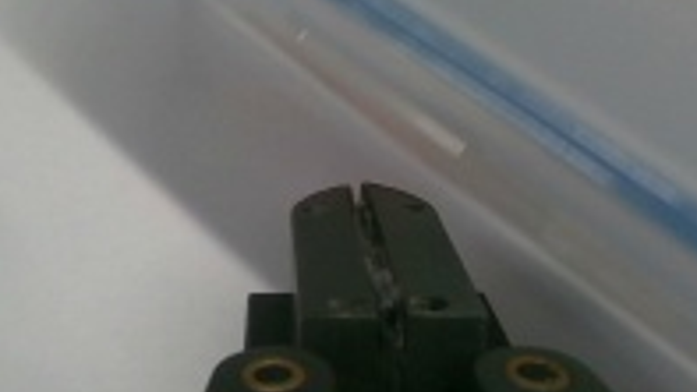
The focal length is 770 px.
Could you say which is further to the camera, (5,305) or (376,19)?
(376,19)

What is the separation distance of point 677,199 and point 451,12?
0.208ft

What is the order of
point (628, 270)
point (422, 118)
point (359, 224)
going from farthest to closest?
point (422, 118), point (628, 270), point (359, 224)

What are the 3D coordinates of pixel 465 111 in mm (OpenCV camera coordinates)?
(23, -17, 157)

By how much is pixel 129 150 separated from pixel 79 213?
0.02 m

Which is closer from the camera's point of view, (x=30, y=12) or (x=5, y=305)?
(x=5, y=305)

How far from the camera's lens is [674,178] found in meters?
0.15

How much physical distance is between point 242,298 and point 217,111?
44 millimetres

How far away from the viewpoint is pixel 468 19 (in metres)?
0.17

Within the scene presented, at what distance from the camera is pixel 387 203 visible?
0.359 ft

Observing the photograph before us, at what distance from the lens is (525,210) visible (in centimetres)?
14.9

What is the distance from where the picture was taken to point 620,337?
134mm

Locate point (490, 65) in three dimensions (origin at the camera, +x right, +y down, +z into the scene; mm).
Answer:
(29, -27, 164)

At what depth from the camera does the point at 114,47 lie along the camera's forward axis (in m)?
0.17

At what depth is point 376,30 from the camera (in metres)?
0.17

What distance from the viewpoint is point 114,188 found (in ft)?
0.50

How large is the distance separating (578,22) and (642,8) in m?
0.01

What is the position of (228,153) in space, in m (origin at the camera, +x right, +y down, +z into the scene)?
(-0.025, -0.009, 0.157)

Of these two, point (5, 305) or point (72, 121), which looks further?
point (72, 121)

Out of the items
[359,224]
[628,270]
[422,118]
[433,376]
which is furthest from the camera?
[422,118]

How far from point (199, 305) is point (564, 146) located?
76mm

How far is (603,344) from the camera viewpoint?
0.14 metres

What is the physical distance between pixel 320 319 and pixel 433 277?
15mm
